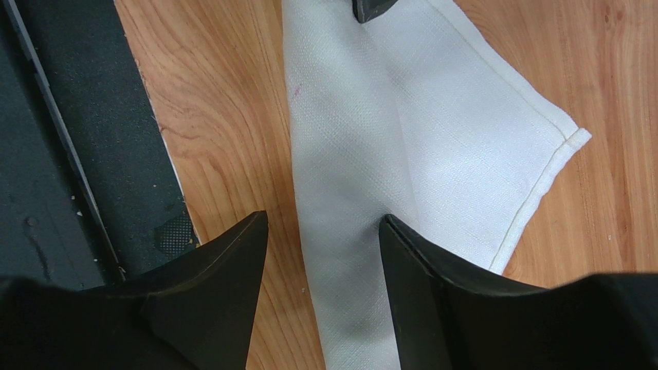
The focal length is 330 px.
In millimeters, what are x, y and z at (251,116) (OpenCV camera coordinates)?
(-34, -31, 151)

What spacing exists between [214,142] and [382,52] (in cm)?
9.3

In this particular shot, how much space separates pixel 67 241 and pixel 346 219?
0.393 feet

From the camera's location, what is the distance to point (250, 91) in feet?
0.492

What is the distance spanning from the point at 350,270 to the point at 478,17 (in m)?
0.153

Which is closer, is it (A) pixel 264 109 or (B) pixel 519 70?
(A) pixel 264 109

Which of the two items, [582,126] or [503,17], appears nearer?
[503,17]

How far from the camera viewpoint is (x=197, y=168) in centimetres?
14.7

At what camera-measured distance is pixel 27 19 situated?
132mm

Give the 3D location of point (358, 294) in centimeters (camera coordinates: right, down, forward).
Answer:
(1.7, 5.7, 16.9)

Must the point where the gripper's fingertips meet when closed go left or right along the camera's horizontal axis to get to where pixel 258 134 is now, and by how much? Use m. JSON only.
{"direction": "left", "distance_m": 0.030}

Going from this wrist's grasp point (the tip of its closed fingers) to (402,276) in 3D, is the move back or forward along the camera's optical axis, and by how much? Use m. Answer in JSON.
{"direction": "back", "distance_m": 0.041}

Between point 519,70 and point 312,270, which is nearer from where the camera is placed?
point 312,270

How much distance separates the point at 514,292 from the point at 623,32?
247 millimetres

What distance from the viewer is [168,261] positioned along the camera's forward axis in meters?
0.164

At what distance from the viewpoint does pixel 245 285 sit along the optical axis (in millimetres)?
111

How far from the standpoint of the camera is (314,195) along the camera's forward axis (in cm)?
16.1

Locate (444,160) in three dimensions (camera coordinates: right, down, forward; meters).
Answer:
(0.066, -0.013, 0.182)

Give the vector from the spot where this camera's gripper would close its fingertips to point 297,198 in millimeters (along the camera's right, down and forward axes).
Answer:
(-12, -10, 12)

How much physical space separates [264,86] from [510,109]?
140 millimetres

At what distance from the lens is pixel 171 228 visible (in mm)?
162

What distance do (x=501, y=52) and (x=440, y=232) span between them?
108mm

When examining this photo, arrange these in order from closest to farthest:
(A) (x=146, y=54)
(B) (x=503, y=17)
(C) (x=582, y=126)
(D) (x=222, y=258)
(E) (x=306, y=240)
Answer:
(D) (x=222, y=258) → (A) (x=146, y=54) → (E) (x=306, y=240) → (B) (x=503, y=17) → (C) (x=582, y=126)

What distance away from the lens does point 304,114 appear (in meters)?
0.155

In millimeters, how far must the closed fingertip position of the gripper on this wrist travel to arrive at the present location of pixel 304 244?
22

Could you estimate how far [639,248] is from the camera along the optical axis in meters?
0.238

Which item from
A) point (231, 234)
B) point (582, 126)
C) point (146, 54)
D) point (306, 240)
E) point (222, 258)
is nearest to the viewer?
point (222, 258)
